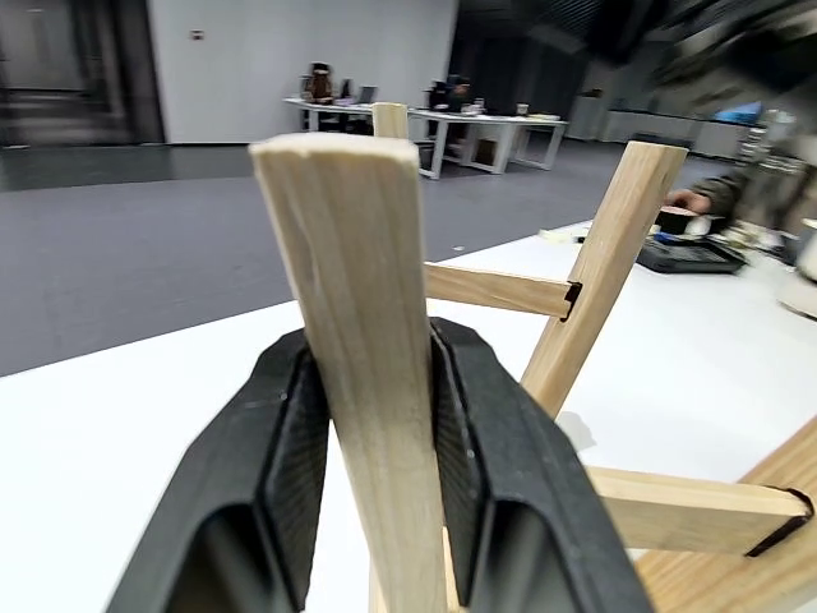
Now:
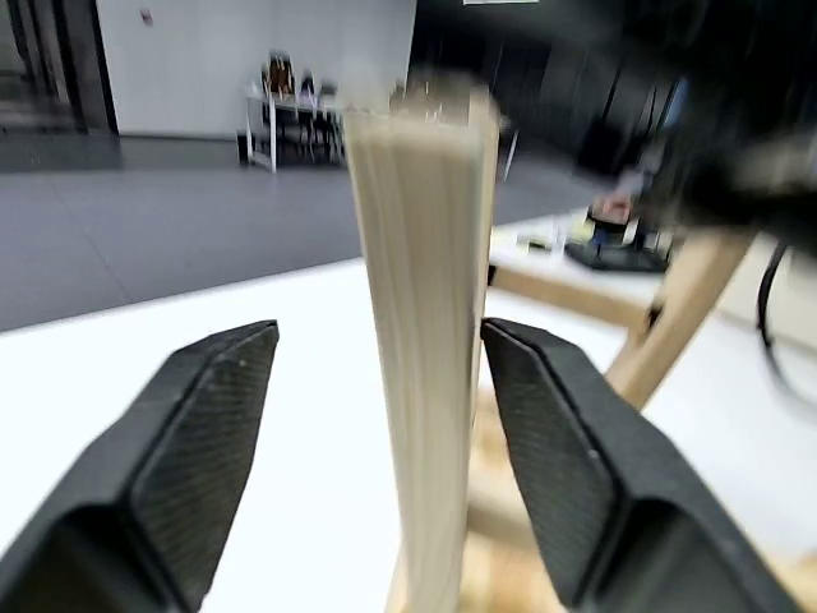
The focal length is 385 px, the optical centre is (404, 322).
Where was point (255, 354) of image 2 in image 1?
on the gripper
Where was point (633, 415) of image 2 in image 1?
on the gripper
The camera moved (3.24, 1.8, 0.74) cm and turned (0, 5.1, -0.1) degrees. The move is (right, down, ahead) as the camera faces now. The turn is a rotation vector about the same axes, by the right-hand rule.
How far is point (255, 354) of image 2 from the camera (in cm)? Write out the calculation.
Same point in image 1: it moves with the camera, so can't triangulate
Depth by eye ≈ 8.9 cm
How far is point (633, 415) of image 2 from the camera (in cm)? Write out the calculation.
Same point in image 1: it moves with the camera, so can't triangulate
Depth by eye ≈ 5.8 cm
